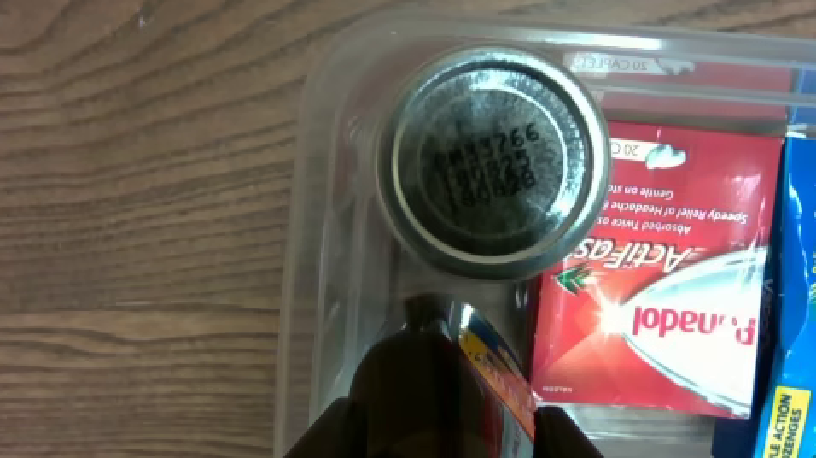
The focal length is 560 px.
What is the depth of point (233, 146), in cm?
20.1
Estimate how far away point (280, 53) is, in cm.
19.7
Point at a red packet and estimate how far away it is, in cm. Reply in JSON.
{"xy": [646, 328], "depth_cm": 16.9}
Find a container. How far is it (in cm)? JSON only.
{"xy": [711, 81], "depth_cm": 19.8}
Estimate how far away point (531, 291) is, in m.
0.17
